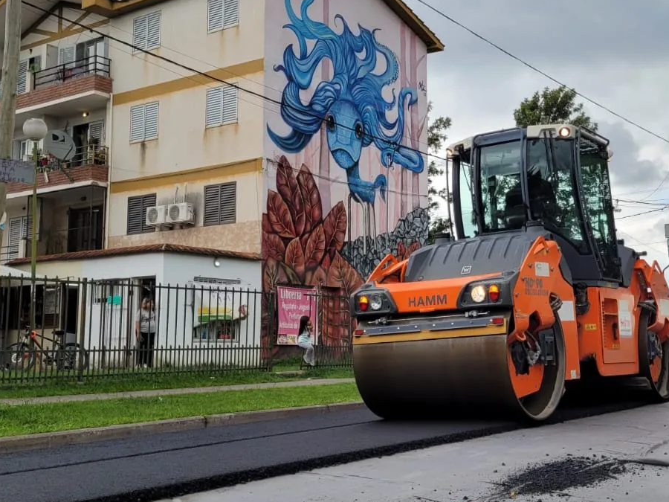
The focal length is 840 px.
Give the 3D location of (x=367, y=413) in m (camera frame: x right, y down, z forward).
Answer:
(0.42, 2.03, 10.49)

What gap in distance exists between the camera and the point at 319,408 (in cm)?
1117

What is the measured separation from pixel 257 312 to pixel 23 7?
57.5ft

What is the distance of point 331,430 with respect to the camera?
871 centimetres

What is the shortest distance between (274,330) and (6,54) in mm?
8961

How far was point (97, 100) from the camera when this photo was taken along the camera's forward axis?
29.5 m

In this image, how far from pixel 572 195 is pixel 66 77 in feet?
80.4

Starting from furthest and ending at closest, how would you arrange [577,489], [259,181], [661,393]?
[259,181] > [661,393] > [577,489]

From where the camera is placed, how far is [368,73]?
29225 millimetres

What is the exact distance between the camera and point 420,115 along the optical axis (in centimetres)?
3224

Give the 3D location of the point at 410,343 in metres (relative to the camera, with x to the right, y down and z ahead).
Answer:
(0.76, 0.91, 8.29)

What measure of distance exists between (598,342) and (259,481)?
5.11 meters

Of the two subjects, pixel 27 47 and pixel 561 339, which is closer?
pixel 561 339

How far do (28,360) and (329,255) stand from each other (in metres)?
14.2

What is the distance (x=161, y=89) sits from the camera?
27760mm

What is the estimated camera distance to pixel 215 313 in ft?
60.1

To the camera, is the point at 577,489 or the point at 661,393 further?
the point at 661,393

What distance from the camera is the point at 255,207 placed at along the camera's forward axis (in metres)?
24.8

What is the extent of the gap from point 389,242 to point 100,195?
398 inches

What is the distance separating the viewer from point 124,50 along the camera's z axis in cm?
2926

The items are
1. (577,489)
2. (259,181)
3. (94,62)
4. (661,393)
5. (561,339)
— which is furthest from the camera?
(94,62)

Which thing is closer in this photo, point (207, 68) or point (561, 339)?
point (561, 339)

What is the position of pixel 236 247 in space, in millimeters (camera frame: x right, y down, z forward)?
(-2835, -108, 25069)
